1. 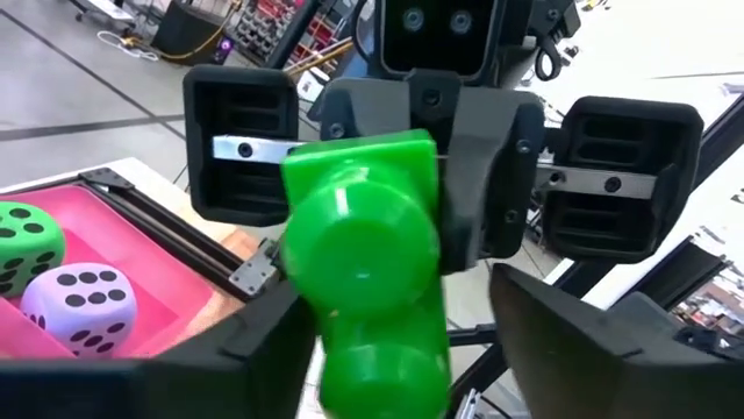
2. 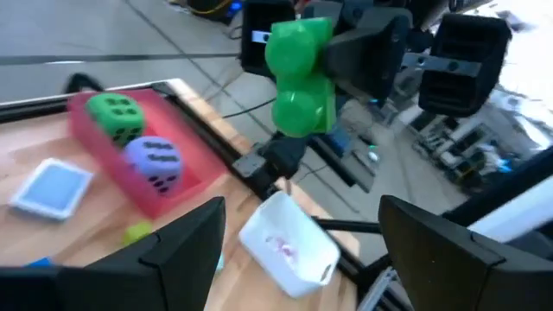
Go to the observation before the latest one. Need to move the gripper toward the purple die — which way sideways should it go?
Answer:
left
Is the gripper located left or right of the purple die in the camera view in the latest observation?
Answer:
right
